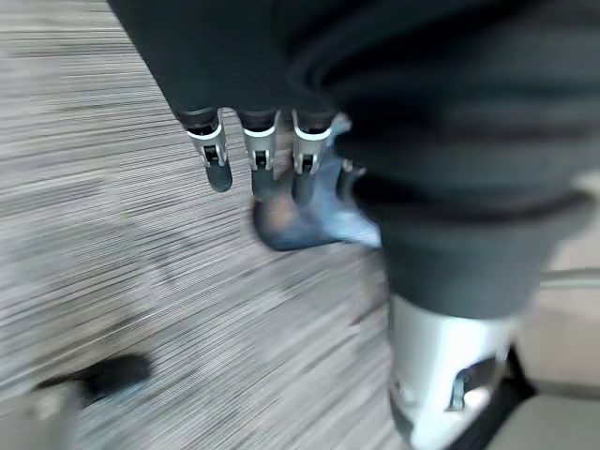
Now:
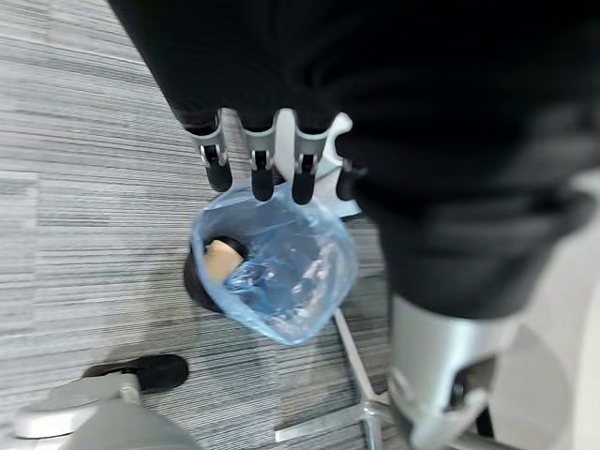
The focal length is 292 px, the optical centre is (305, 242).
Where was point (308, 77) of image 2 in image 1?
on the gripper
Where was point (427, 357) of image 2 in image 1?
on the gripper
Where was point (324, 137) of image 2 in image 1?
on the gripper
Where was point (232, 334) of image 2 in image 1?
[320, 260]
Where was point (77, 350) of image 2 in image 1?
[219, 302]
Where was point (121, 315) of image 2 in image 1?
[239, 267]
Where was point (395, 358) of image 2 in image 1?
on the gripper
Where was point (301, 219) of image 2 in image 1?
hidden
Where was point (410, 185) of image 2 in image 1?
on the gripper
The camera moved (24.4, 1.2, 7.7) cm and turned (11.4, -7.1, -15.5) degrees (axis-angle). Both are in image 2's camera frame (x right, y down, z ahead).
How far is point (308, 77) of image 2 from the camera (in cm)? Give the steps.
Match in image 1: it moves with the camera, so can't triangulate
Estimated depth ~ 6.3 cm
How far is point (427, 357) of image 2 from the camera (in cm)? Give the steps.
Match in image 1: it moves with the camera, so can't triangulate
Estimated depth ~ 7.1 cm
